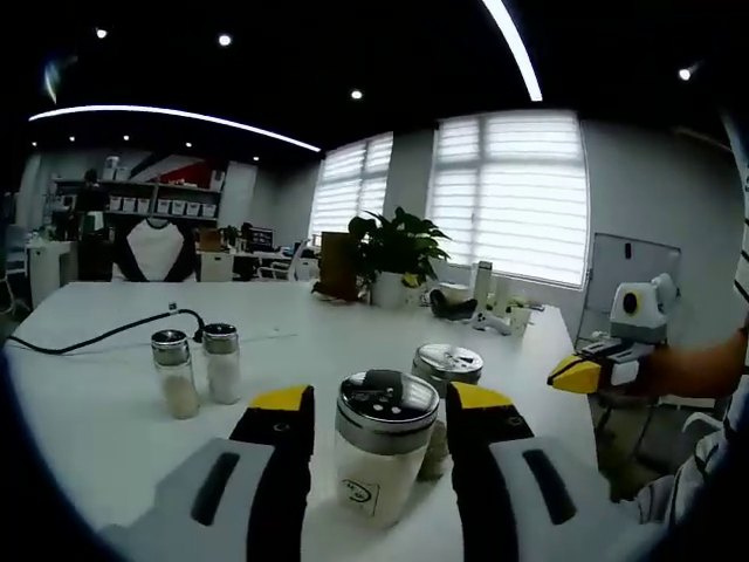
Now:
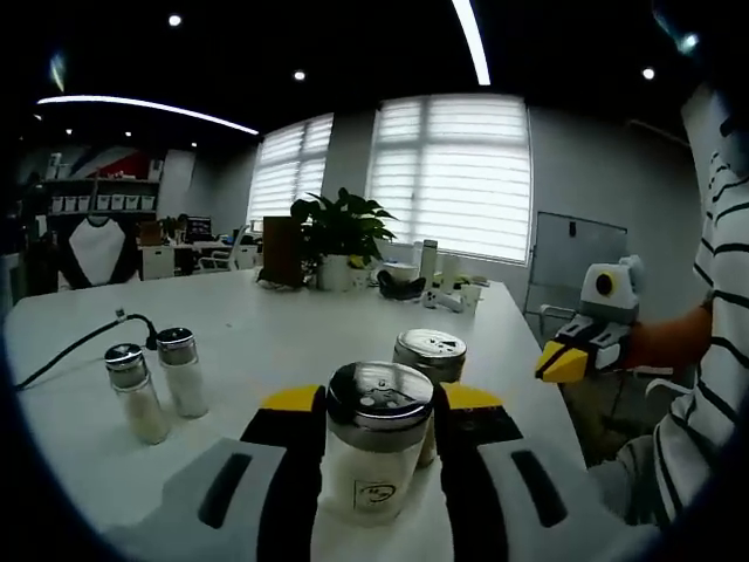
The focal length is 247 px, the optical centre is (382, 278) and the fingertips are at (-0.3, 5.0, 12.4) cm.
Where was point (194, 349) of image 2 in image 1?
[236, 343]
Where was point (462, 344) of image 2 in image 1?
[480, 361]
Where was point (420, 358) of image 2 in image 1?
[434, 371]
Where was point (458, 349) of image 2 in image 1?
[474, 365]
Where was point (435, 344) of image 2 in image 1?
[452, 359]
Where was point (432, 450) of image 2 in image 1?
[441, 463]
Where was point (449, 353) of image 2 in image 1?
[463, 368]
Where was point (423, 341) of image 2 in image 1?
[439, 354]
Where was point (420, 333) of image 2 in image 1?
[440, 347]
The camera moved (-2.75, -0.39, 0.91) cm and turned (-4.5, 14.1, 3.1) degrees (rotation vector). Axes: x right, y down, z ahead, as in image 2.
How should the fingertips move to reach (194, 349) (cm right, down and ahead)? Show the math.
In image 1: (236, 343)
Lens distortion: too large to triangulate
Depth ≈ 18.2 cm
Right of the camera ≈ -18.3 cm
Down from the camera ≈ 7.0 cm
Offset = (right, down, depth) − fingertips = (-18.3, 7.0, 18.2) − (-0.3, 5.0, 12.4) = (-18.0, 2.0, 5.8) cm
Is that point where the fingertips would close? no
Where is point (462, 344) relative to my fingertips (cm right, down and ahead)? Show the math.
In image 1: (480, 361)
Lens distortion: too large to triangulate
Depth ≈ 17.3 cm
Right of the camera ≈ 6.0 cm
Down from the camera ≈ 5.0 cm
Offset = (right, down, depth) − fingertips = (6.0, 5.0, 17.3) − (-0.3, 5.0, 12.4) = (6.3, 0.0, 4.9) cm
Is that point where the fingertips would close? no
